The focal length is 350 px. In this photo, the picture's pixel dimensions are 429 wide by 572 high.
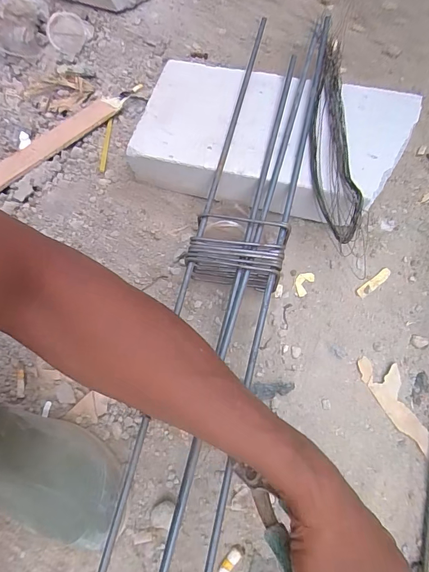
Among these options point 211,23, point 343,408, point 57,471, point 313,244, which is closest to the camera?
point 57,471

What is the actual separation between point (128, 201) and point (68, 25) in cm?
42.2

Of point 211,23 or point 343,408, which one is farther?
point 211,23

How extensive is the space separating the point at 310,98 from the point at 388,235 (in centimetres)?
22.5

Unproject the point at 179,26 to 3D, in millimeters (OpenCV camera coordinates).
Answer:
(-67, -496, 672)

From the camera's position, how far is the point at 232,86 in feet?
1.745

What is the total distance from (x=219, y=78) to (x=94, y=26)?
36.2cm

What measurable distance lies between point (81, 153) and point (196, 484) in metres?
0.538

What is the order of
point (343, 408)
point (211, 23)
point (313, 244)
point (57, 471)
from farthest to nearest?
point (211, 23)
point (313, 244)
point (343, 408)
point (57, 471)

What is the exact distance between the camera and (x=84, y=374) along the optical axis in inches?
9.63

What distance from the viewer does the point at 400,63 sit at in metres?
0.586

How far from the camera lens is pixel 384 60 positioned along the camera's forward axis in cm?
58.5

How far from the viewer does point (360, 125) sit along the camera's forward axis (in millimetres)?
472

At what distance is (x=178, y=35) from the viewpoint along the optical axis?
2.153 feet

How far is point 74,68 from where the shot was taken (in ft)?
2.208

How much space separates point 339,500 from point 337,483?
0.011m

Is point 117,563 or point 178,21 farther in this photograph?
point 178,21

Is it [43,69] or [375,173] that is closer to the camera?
[375,173]

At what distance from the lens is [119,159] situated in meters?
0.586

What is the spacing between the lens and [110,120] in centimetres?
61.0

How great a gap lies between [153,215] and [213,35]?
1.273 feet

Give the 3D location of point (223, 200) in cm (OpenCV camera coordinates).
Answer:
(1.3, -12.9, 53.2)

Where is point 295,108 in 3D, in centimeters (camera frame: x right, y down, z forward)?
(11.1, -24.5, 48.7)
